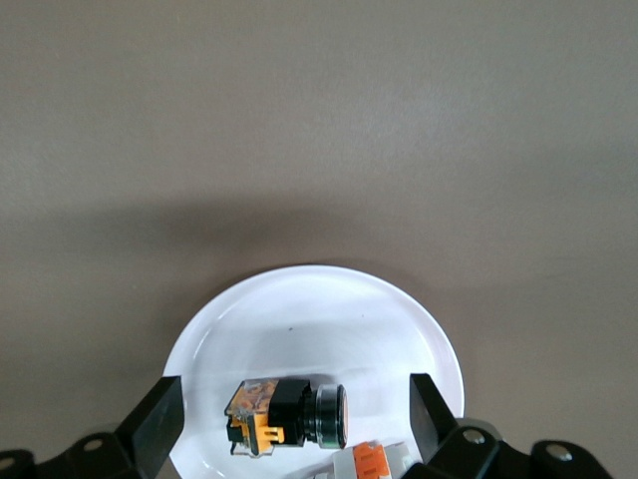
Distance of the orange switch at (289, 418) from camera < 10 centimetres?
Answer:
Nope.
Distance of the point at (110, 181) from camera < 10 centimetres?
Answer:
Nope.
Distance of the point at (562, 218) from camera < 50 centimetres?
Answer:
Yep.
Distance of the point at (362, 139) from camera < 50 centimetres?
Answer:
Yep.
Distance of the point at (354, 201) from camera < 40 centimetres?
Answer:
Yep.
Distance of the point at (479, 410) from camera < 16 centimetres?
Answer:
Nope.
